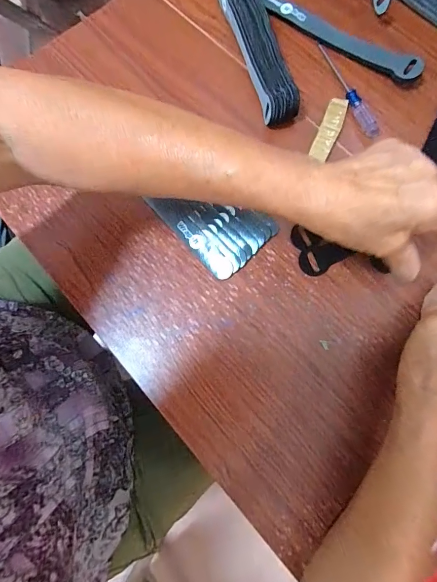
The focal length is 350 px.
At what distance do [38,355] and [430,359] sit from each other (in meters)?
0.315

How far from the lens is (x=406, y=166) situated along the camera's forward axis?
210mm

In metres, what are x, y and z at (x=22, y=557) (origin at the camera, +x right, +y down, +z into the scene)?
(-0.109, 0.148, 0.215)

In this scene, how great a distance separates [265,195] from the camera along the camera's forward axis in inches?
8.28

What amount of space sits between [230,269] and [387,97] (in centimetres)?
24.1

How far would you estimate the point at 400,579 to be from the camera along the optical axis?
198 mm

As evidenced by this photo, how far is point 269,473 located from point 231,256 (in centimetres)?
17.6

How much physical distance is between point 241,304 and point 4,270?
0.990 feet

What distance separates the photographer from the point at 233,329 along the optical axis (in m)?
0.305

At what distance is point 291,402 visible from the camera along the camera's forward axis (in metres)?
0.289

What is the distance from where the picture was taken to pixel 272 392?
29.2 cm

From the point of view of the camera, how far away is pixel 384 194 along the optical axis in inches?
8.22

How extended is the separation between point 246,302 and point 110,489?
21.5 centimetres

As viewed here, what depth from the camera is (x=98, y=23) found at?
0.379 m

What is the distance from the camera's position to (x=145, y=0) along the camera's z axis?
14.42 inches

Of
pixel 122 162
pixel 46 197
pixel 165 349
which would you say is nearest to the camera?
pixel 122 162

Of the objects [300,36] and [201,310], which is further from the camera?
[300,36]

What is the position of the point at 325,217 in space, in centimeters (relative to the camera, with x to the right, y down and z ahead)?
(6.9, -4.7, 21.6)

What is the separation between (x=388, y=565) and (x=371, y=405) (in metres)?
0.104

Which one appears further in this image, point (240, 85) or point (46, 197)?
point (240, 85)

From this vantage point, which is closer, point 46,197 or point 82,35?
point 46,197

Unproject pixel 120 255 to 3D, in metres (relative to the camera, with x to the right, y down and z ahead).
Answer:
(-0.089, -0.035, 0.324)

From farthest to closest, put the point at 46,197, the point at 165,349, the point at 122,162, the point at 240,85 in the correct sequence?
the point at 240,85
the point at 46,197
the point at 165,349
the point at 122,162
